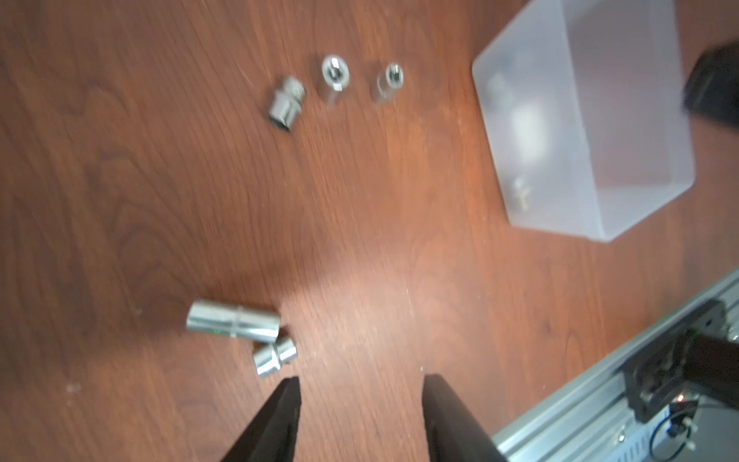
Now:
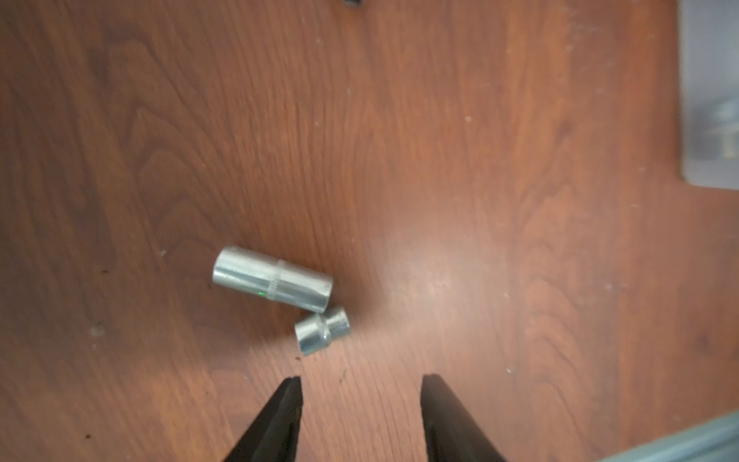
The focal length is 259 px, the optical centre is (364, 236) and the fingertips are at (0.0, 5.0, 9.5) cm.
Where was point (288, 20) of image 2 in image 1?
[239, 141]
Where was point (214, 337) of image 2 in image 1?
[183, 377]
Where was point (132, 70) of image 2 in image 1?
[119, 177]
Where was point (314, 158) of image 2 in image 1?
[262, 228]
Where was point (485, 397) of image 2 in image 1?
[407, 393]
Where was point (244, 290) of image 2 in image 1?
[211, 332]
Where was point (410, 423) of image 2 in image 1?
[352, 426]
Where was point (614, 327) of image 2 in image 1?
[488, 325]
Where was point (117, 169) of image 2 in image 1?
[102, 250]
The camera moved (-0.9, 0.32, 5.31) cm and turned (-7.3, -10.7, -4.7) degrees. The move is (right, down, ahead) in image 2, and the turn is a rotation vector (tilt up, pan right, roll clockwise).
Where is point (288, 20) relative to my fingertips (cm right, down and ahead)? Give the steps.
Match in image 1: (239, 141)
Lens distortion: small
Without the rotation = (239, 141) rotated by (7.3, 10.7, 4.7) degrees = (298, 101)
Parallax in y = 101 − 20 = 81 px
Pixels from centre = 101 − 236 = -135 px
Depth = (focal length × move down − pixels from centre × move ahead) / parallax = (259 × 0.32 − (-135) × 5.31) / 81 = (82.88 − (-716.85)) / 81 = 799.73 / 81 = 9.9 cm
Right of the camera ≈ -2.9 cm
Down from the camera ≈ -7.8 cm
Offset = (right, down, depth) − fingertips = (-2.9, -7.8, 9.9) − (0.0, 5.0, 9.5) = (-2.9, -12.8, 0.4) cm
Between the fingers? no
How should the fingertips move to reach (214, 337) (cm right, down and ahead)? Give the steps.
Match in image 1: (183, 377)
Lens distortion: small
Without the rotation = (183, 377) rotated by (7.3, 10.7, 4.7) degrees = (247, 314)
Parallax in x = 247 − 214 = 33 px
Pixels from centre = 247 − 364 = -117 px
Depth = (focal length × move right − pixels from centre × move ahead) / parallax = (259 × (-0.9) − (-117) × 5.31) / 33 = (-233.1 − (-621.27)) / 33 = 388.17 / 33 = 11.8 cm
Right of the camera ≈ -6.8 cm
Down from the camera ≈ 4.3 cm
Offset = (right, down, depth) − fingertips = (-6.8, 4.3, 11.8) − (0.0, 5.0, 9.5) = (-6.8, -0.7, 2.3) cm
Between the fingers? no
